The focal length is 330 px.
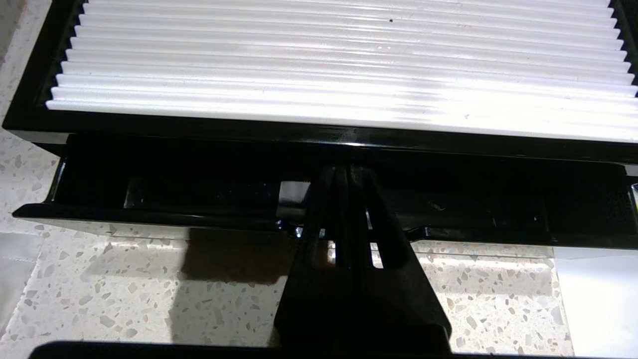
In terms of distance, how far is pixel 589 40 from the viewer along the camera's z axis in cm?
11.6

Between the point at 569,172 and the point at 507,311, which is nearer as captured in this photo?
the point at 569,172

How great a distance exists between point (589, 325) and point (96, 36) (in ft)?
0.785

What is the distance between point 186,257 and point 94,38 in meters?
0.095

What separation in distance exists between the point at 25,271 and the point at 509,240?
0.199 metres

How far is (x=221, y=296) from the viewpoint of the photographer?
147mm

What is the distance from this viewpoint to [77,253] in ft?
0.493

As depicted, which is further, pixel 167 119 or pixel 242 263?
pixel 242 263

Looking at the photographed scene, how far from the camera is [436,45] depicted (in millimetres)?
113

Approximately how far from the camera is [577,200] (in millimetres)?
132

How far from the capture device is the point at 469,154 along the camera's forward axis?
0.100 meters

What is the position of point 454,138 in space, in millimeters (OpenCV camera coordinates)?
(42, -14, 100)

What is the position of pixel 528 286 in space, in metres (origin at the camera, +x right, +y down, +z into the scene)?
(0.100, 0.049, 0.154)

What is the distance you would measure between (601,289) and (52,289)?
26.0 centimetres

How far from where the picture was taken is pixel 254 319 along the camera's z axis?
0.144 metres

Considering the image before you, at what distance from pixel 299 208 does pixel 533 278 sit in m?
0.118

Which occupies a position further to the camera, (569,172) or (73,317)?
(73,317)

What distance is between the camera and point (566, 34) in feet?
0.384

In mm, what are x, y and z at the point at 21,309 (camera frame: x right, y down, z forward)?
(-131, 56, 142)

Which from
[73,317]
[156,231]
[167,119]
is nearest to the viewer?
[167,119]

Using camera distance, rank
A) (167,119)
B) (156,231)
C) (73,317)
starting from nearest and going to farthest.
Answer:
(167,119) < (156,231) < (73,317)

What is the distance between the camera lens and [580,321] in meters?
0.152

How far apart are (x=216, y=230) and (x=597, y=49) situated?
0.487 ft
